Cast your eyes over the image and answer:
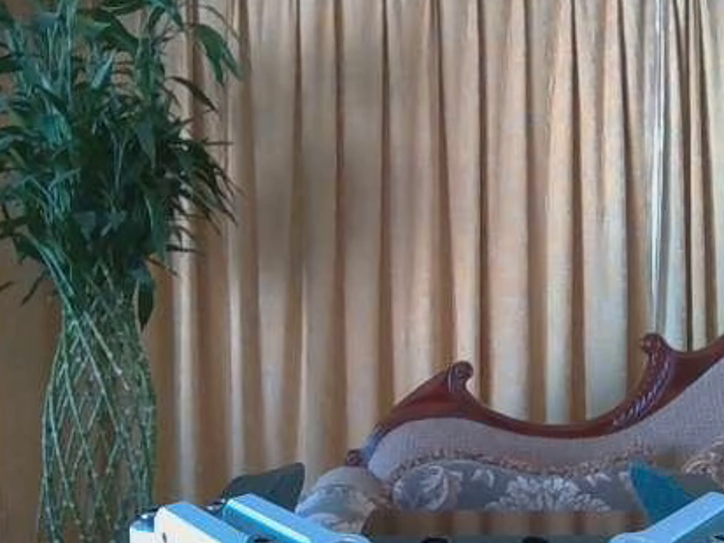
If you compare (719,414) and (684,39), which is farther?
(684,39)

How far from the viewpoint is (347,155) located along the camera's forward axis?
2.631 m

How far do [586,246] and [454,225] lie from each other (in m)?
0.488

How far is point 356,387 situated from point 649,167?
1.352 m

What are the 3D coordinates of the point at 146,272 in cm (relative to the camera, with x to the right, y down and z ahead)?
(-59.6, 0.6, 200.2)

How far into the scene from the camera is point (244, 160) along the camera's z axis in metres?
2.683

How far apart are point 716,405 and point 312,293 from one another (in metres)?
1.453

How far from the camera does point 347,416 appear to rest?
102.42 inches

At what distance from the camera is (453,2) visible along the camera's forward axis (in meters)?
2.601

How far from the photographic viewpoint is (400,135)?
8.551ft

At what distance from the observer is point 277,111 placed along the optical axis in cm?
267.5

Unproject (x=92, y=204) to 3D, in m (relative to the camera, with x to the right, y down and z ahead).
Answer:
(-0.710, -0.176, 1.927)

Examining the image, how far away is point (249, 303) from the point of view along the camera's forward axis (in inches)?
104.31

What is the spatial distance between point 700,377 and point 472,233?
0.967m

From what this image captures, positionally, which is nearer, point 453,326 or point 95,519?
point 95,519

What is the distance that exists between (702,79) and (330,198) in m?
1.441

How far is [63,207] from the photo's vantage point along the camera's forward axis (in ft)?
6.271

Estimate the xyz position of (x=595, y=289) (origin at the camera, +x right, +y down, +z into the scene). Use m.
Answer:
(0.851, 0.066, 2.447)

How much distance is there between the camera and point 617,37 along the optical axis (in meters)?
2.489

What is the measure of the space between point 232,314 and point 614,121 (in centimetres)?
158.1
